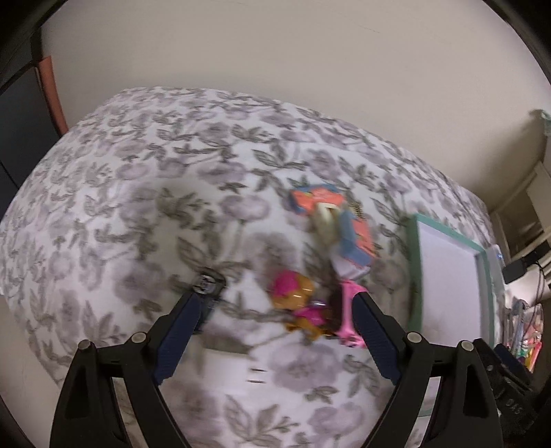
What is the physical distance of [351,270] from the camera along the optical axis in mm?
207

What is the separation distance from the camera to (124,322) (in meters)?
0.179

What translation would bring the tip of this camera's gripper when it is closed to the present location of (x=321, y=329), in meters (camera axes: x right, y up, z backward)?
(0.044, -0.052, -0.051)

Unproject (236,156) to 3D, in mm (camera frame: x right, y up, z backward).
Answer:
(-62, 129, -319)

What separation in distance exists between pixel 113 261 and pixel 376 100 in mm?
577

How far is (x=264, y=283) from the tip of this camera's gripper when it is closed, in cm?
10.0

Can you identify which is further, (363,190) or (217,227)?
(363,190)

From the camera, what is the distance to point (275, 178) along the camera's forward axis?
30.4 cm

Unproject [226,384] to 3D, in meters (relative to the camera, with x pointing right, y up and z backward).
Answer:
(-0.048, -0.146, -0.169)

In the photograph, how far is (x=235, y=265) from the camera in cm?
23.4

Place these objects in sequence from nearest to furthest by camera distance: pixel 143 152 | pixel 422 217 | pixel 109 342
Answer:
pixel 109 342
pixel 422 217
pixel 143 152

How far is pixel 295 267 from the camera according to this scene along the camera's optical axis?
0.797 feet

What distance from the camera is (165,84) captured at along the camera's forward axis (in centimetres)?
45.9

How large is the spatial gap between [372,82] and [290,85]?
193 mm

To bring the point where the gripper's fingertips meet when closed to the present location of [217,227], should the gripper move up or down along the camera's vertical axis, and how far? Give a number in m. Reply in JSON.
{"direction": "up", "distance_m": 0.046}

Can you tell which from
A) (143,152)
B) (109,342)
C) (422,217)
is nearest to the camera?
(109,342)

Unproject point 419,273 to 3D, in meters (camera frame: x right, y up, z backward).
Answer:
(0.191, -0.048, -0.229)

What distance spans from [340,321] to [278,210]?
6.45 inches

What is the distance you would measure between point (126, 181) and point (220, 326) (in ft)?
0.871

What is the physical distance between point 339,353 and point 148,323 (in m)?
0.210

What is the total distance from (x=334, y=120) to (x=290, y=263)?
1.206 feet

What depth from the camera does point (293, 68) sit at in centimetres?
37.2

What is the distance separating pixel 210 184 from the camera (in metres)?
0.284

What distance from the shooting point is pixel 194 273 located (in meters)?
0.222

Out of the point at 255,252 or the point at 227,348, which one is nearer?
the point at 227,348

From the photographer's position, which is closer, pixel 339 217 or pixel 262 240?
pixel 339 217

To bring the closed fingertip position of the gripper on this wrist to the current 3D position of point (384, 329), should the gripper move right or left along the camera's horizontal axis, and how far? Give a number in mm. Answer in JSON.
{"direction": "right", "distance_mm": 47}
